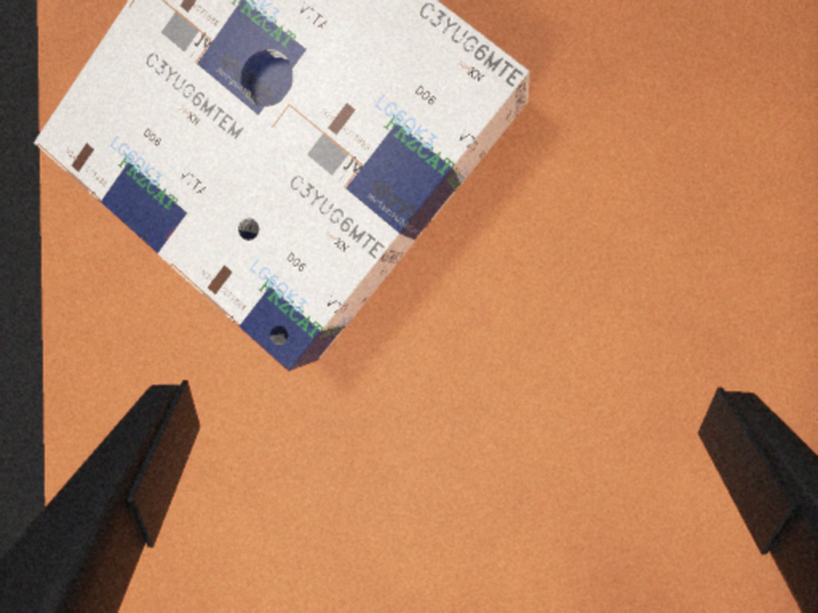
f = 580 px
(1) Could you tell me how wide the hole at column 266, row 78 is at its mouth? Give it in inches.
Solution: 1.2
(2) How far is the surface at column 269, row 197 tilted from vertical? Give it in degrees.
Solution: 90
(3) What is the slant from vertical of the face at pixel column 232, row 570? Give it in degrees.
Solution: 90
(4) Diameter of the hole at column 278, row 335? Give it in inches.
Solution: 0.4
